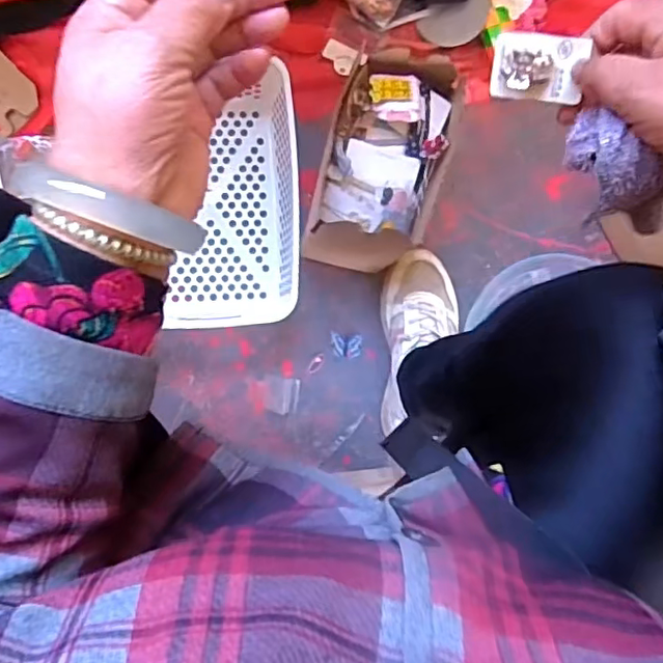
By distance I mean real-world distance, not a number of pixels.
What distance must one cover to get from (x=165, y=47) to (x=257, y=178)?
0.547 m

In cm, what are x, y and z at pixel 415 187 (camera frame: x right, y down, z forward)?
(8.7, -15.1, 65.0)

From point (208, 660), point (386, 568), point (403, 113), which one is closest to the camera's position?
point (208, 660)

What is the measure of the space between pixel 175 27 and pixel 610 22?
23.5 centimetres

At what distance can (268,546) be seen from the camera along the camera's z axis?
0.241 m

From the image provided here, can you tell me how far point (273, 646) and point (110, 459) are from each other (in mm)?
118

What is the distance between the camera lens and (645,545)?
1.173 feet

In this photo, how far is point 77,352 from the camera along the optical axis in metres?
0.232

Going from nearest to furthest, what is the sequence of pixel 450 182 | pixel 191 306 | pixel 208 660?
pixel 208 660 → pixel 191 306 → pixel 450 182

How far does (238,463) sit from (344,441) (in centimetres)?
39.2

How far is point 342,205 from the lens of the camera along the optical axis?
636 mm

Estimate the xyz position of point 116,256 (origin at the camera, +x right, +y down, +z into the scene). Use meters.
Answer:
(-0.081, -0.028, 0.231)

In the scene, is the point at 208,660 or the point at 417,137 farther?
the point at 417,137

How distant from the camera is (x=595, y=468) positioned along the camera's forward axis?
37.0 centimetres

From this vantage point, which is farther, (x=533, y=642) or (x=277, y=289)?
(x=277, y=289)

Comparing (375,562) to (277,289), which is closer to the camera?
(375,562)

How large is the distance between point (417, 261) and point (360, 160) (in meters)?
0.181

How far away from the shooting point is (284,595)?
8.35 inches

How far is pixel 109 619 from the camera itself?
0.673 feet

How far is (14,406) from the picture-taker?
0.744ft

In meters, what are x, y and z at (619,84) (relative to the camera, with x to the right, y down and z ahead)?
(0.142, -0.122, 0.307)

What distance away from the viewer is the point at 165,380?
74.0 centimetres

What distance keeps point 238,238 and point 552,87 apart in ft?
1.536
